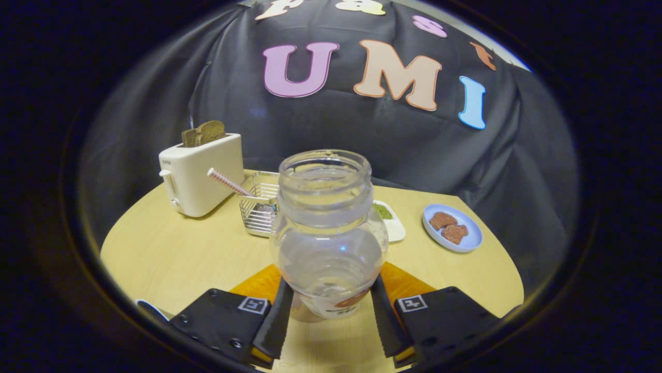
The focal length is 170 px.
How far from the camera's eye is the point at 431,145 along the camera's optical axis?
580mm

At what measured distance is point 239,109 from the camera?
0.550 metres

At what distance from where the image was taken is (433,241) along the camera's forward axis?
1.065ft

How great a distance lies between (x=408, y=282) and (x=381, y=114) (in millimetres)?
613

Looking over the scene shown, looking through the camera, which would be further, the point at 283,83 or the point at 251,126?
the point at 251,126

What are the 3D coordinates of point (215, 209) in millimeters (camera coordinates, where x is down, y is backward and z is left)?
(43, -319, 275)

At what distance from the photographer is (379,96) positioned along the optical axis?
0.503 meters

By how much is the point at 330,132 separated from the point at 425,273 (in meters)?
0.581

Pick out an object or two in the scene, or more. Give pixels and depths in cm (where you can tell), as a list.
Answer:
- white toaster (201, 173): 25.9 cm
- striped straw (227, 181): 20.2 cm
- white dish (394, 224): 35.5 cm
- clear bottle (329, 233)
- wire basket (258, 210)
- wooden table (170, 254)

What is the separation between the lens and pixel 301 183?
6.6cm

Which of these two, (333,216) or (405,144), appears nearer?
(333,216)

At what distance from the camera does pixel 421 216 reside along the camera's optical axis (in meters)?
0.414

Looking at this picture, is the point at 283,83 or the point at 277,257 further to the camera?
the point at 283,83

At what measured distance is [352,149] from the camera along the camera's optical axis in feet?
2.050

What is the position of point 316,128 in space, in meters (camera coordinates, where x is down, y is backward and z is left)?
(-0.276, -0.590, 0.070)

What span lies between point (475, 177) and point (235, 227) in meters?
0.936

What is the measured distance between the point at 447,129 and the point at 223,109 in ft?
3.190

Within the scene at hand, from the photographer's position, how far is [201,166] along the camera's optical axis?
0.252 metres
